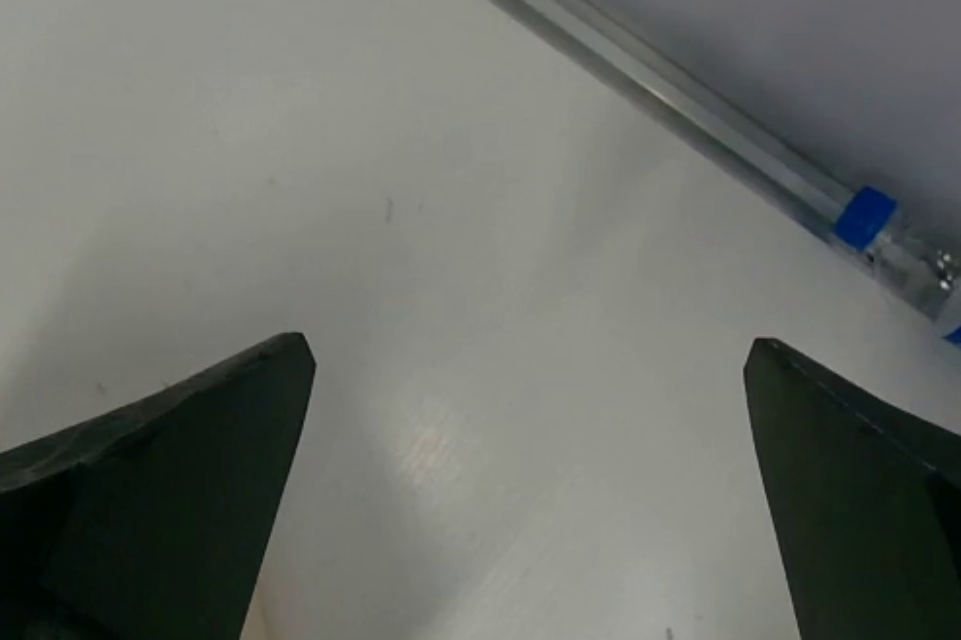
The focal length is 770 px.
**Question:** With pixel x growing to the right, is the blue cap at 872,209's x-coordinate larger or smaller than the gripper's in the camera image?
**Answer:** larger

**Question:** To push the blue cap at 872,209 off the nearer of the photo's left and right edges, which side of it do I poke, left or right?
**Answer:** left

